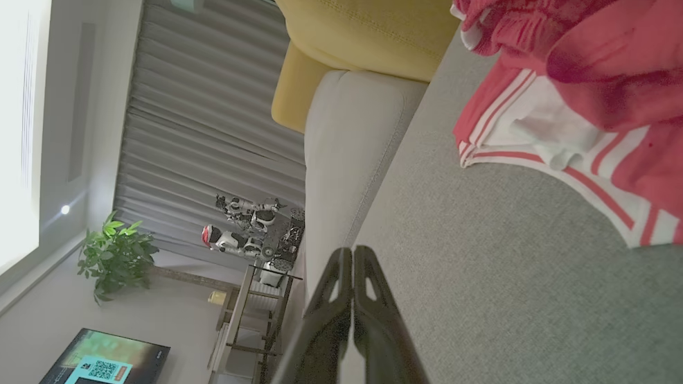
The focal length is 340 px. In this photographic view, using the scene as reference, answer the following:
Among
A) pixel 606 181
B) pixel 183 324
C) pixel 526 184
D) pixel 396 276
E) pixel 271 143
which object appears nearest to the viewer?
pixel 606 181

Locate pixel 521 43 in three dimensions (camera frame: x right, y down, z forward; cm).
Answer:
(8.1, -6.7, 15.8)

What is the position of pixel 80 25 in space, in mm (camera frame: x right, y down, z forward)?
(-2247, -1427, 3076)

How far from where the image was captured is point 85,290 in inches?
124.75

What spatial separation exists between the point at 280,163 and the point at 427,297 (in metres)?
3.843

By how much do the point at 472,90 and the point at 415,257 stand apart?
0.487 feet

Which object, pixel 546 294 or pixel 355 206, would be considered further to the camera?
pixel 355 206

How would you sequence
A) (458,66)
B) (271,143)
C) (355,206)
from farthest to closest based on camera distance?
(271,143) > (355,206) > (458,66)

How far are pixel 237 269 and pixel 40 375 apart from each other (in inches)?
86.30

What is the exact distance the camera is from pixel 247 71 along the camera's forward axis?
12.071 feet

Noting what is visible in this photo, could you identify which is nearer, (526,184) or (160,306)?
(526,184)

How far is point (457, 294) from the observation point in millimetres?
218

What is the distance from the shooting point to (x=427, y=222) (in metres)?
0.284

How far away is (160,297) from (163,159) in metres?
1.505

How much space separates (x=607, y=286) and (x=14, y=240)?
155.61 inches

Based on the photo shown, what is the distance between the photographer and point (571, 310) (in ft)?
0.482

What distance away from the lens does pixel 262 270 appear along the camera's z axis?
3834mm

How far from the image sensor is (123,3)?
3382 millimetres

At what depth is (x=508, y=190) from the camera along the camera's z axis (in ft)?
0.684

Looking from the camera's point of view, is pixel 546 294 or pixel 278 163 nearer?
pixel 546 294

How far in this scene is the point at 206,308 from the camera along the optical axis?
3421 millimetres

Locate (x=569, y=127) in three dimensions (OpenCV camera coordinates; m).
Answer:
(0.109, -0.031, 0.163)

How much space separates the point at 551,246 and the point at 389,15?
462 millimetres
